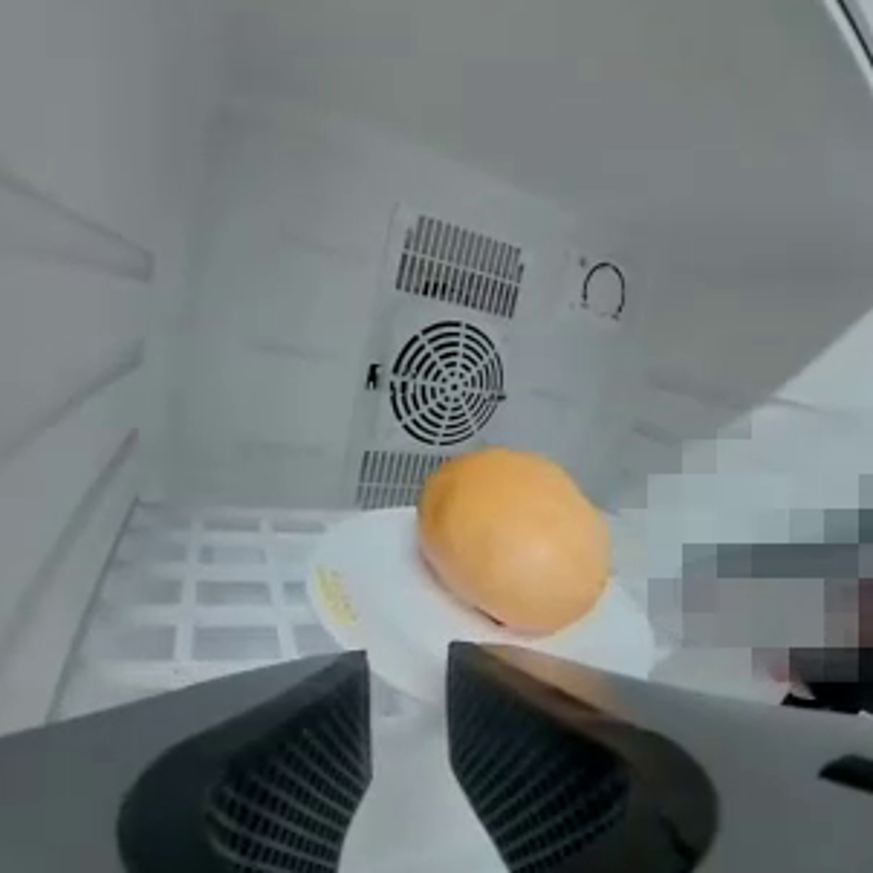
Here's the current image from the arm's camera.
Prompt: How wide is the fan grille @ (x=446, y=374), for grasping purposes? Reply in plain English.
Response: 7.9 cm wide.

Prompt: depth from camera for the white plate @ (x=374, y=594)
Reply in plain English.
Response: Approximately 17.4 cm.

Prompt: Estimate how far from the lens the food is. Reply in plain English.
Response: Somewhere near 15.1 cm.

